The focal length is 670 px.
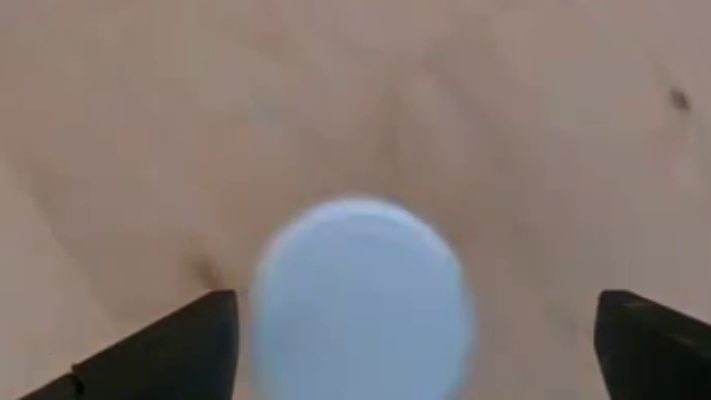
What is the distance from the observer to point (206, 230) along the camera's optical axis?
172 millimetres

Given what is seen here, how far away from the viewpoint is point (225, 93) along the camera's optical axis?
17.0 centimetres

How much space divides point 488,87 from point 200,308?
0.340ft

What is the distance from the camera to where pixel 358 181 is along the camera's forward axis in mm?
172

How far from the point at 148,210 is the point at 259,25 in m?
0.056

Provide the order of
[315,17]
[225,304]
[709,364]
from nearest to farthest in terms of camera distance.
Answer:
[709,364], [225,304], [315,17]

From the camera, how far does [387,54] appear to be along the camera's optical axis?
0.170m

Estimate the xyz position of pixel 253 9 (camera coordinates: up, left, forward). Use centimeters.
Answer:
(4.9, 2.6, 16.9)

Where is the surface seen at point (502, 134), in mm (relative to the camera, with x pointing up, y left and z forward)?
(17, -38, 171)

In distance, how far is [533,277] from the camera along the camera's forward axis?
0.572 feet

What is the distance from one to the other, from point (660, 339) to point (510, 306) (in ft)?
0.293

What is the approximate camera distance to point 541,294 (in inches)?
6.87

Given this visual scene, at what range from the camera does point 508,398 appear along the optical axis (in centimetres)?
17.6

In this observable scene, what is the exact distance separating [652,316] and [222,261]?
0.365 feet

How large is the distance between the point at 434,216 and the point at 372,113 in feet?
0.102

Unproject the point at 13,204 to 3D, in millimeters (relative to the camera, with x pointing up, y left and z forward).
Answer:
(-1, 89, 171)

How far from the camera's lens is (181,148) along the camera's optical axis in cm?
17.1

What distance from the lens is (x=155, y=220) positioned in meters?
0.172

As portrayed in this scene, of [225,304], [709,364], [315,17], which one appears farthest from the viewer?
[315,17]

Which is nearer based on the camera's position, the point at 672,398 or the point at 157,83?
the point at 672,398

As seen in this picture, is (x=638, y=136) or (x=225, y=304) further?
(x=638, y=136)

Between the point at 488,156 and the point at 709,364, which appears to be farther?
the point at 488,156

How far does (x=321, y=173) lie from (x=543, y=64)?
2.50 inches
